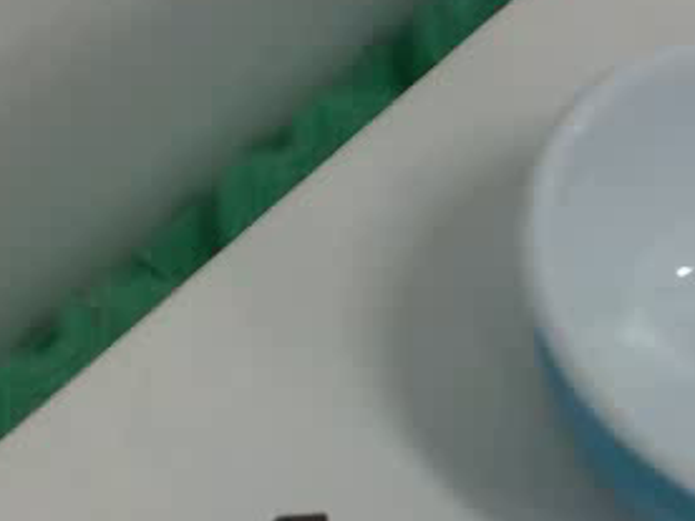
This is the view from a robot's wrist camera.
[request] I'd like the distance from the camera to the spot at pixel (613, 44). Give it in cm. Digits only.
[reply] 47.8
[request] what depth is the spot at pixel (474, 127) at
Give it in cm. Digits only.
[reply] 45.3
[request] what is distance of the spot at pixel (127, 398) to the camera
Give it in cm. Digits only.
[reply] 38.8
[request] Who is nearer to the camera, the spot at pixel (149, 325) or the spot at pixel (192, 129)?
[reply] spot at pixel (149, 325)
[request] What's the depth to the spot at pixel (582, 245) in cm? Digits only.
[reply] 38.0
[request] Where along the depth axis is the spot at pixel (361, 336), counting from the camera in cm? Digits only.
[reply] 40.7
